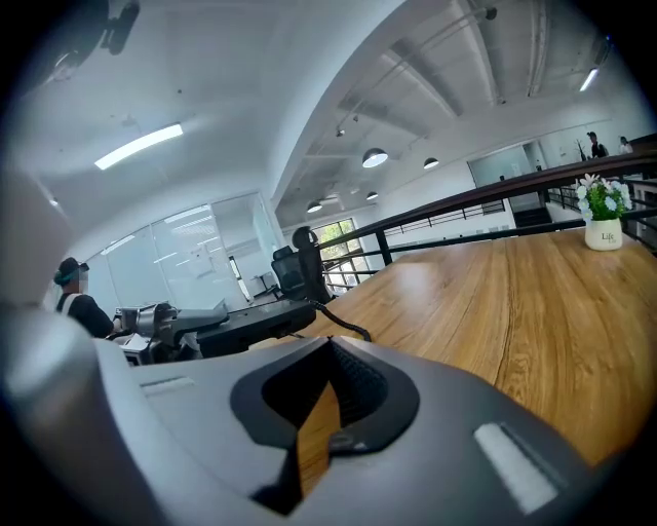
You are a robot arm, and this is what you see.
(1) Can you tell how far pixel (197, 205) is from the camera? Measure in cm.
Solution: 210.7 centimetres.
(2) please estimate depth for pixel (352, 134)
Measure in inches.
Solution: Roughly 134.9 inches.
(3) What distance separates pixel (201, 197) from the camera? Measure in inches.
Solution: Depth: 84.3 inches.
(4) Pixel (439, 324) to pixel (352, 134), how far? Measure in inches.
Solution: It's about 185.2 inches.
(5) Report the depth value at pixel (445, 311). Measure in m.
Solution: Around 0.293 metres.
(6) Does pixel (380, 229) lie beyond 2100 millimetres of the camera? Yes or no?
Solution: No.
